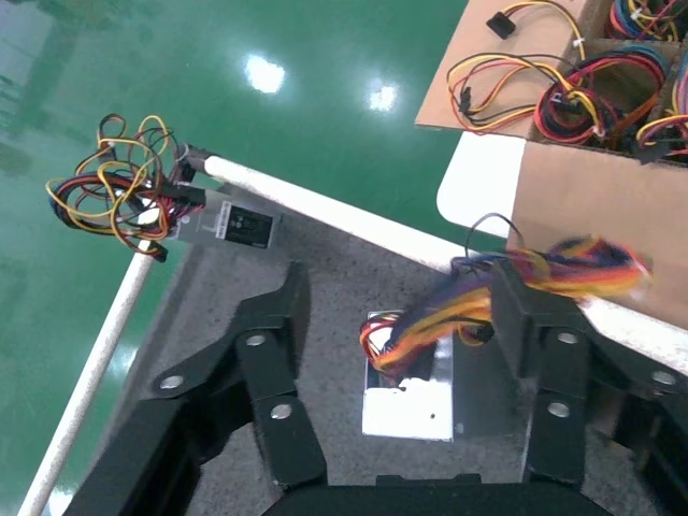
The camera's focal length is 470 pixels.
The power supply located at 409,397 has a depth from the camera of 0.47 metres.
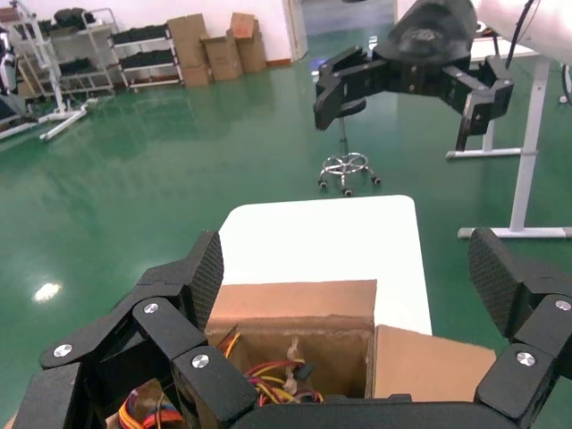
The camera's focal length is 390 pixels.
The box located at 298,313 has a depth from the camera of 0.47 metres.
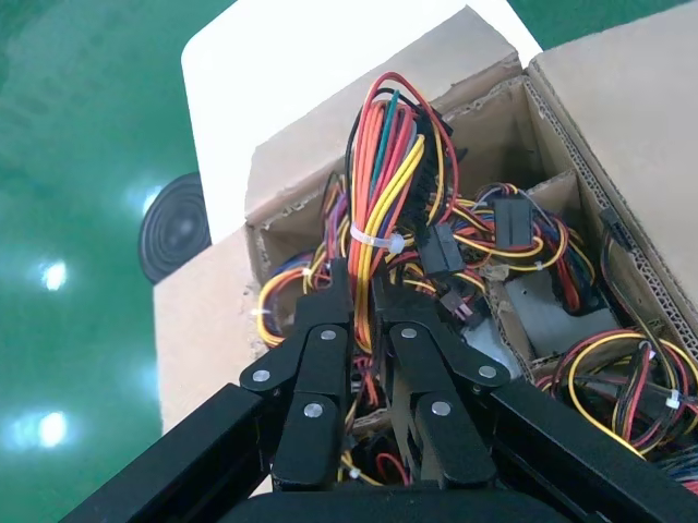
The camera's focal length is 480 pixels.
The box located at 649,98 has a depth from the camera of 0.30 metres.
